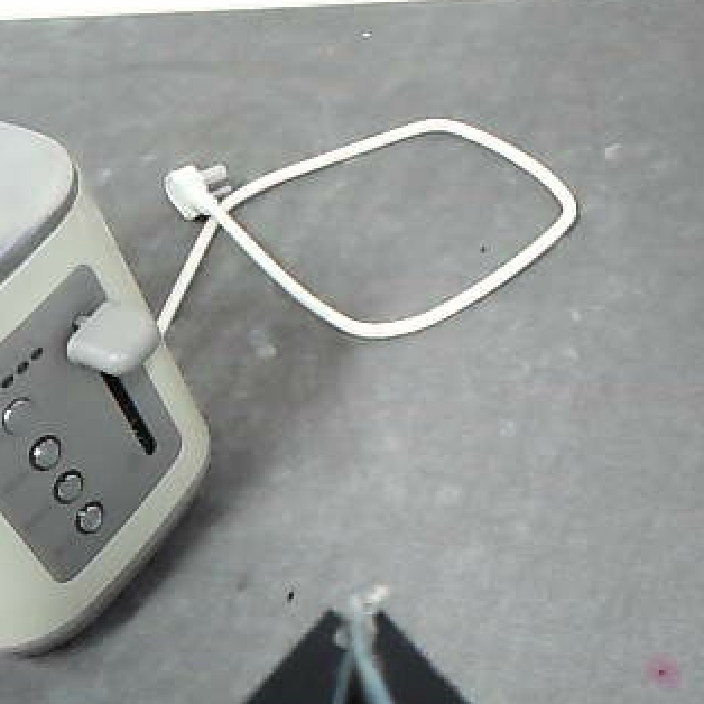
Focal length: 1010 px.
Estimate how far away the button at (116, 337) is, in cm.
38.7
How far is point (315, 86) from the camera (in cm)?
72.9
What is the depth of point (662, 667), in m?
0.39
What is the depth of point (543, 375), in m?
0.50
